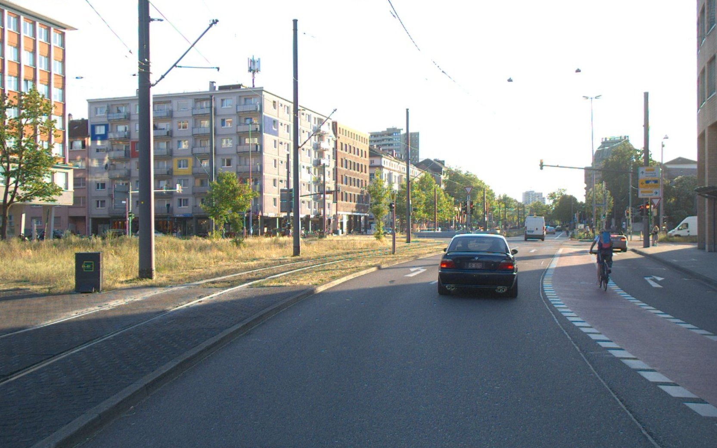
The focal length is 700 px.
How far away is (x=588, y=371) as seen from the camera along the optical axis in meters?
7.75

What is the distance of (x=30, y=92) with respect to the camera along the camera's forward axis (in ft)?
234

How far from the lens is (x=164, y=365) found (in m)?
7.19

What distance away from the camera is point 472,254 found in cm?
1510

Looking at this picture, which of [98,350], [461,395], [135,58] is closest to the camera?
[461,395]

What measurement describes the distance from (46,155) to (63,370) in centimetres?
6055

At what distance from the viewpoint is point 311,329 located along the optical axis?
10.6 m

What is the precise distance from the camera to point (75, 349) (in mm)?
8939

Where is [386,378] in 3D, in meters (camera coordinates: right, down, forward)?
(0.30, 1.54, 7.26)

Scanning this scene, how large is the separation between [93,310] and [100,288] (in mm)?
2893

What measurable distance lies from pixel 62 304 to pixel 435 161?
48023mm

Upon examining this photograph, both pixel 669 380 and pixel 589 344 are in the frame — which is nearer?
pixel 669 380

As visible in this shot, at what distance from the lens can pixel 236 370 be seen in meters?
7.46

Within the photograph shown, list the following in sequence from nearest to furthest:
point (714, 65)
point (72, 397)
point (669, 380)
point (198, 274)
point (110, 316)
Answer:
point (72, 397) → point (669, 380) → point (110, 316) → point (198, 274) → point (714, 65)

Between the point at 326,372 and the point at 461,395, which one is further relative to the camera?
the point at 326,372

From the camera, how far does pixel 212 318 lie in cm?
1124

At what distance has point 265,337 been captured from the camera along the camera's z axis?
9970mm

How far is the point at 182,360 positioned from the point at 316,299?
7.64 metres

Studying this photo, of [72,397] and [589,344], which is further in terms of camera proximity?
[589,344]

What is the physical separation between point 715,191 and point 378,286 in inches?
981

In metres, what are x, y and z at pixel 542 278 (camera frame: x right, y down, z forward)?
(6.01, 1.68, 22.63)

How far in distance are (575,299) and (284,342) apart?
28.6 ft

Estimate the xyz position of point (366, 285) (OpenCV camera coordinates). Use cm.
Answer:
(23, 159, 1894)
